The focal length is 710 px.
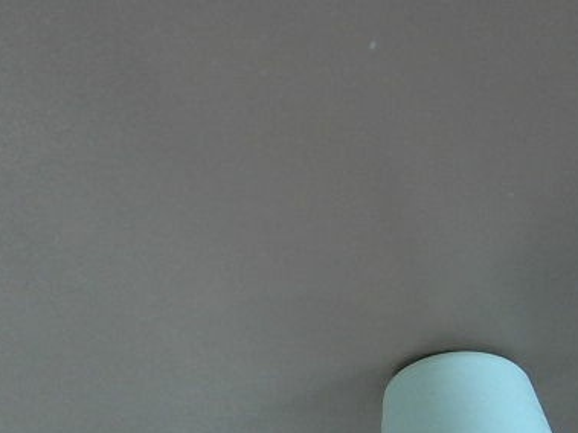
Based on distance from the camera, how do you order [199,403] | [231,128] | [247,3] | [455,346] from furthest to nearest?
1. [199,403]
2. [455,346]
3. [231,128]
4. [247,3]

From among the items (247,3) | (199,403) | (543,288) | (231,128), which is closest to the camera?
(247,3)

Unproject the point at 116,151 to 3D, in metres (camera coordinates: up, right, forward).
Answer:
(0.018, -0.047, 0.195)

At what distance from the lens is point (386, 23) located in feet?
0.55

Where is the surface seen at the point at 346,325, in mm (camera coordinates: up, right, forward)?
(-39, 21, 254)

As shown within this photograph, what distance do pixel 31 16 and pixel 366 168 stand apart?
0.311 ft

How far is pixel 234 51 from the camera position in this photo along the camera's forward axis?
17.3 centimetres

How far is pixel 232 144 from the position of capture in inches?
7.62

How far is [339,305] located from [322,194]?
54 mm

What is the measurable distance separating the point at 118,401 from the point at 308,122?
0.16m

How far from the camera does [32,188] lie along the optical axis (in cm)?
20.4

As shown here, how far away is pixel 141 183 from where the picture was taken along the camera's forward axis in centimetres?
20.4

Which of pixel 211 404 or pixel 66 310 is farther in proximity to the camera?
pixel 211 404

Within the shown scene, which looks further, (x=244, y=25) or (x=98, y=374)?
(x=98, y=374)

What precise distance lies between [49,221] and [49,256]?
0.02 metres

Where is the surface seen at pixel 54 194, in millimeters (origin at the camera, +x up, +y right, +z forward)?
(6, -68, 206)

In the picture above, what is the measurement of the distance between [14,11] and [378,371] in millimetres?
183

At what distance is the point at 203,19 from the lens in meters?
0.17

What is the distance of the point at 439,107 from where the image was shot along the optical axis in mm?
185

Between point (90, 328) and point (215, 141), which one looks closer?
point (215, 141)

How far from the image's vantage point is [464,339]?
260 mm

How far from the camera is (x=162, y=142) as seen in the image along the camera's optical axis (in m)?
0.19

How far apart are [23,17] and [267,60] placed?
5.8 centimetres
